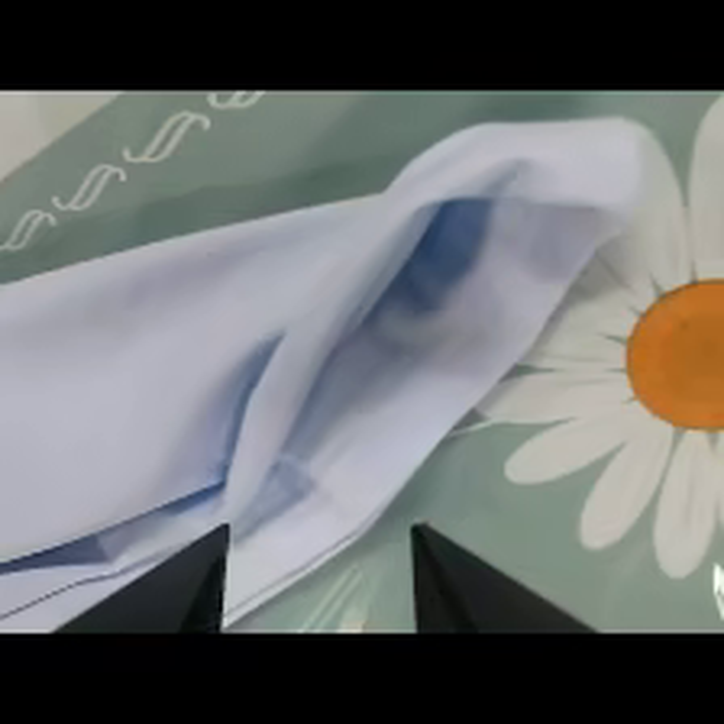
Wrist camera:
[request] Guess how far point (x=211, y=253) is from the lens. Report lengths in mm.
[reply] Estimated at 231 mm.
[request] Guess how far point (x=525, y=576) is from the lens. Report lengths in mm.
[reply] Estimated at 236 mm.
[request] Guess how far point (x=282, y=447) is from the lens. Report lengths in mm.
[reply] Estimated at 250 mm.
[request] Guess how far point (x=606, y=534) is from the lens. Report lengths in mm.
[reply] Estimated at 221 mm.
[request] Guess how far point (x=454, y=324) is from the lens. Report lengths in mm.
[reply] Estimated at 217 mm.
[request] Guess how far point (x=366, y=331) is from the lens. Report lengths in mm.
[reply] Estimated at 228 mm.
